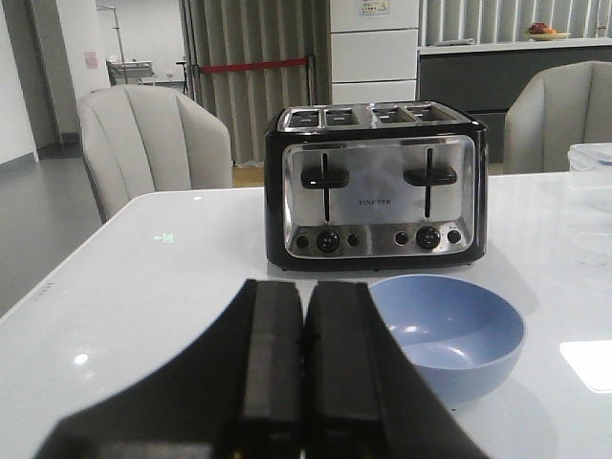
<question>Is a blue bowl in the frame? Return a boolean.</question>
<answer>True</answer>
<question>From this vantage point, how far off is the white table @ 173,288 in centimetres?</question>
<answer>About 56.1 cm</answer>
